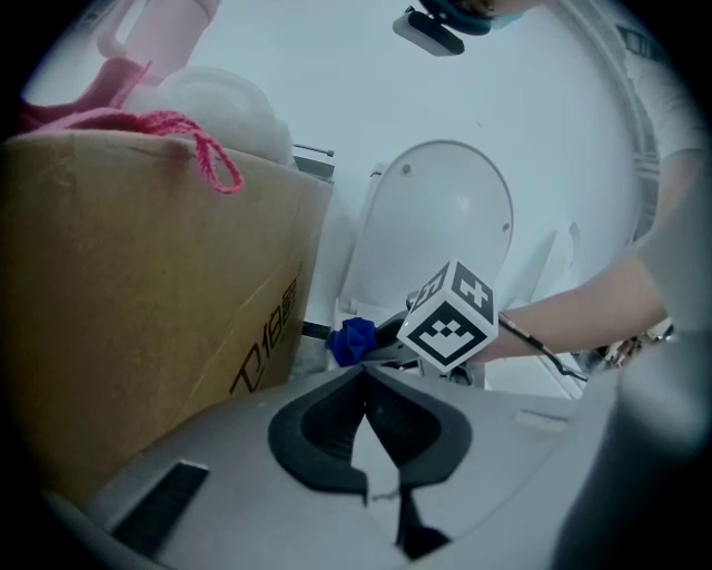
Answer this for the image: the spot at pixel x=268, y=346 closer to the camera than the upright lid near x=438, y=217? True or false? True.
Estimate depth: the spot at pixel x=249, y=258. 13.3 cm.
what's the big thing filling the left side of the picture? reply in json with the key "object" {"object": "cardboard box"}
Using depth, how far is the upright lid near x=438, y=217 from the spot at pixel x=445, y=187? 6.2 cm.
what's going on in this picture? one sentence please a fisheye view from a gripper shows a bathroom with a toilet whose lid is up, a big cardboard box on the left, and a person's arm reaching in from the right near a cube with black and white markers.
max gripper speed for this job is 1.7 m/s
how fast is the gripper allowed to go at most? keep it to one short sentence the gripper can go at most 1.7 m/s.
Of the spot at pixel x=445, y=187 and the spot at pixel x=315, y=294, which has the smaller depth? The spot at pixel x=445, y=187.
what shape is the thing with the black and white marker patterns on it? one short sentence it's shaped like a cube.
